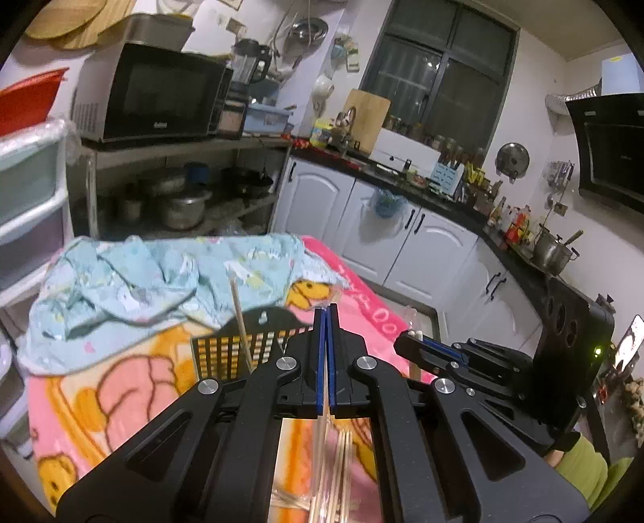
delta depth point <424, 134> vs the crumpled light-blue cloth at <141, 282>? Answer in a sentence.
That's about 1.298m.
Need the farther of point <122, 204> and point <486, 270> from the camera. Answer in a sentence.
I'd go with point <486, 270>.
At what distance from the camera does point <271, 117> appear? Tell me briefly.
Close to 1.121m.
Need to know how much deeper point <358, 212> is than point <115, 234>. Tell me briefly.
Roughly 0.787m farther from the camera.
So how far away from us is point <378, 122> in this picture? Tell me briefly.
Estimated at 1.660m.
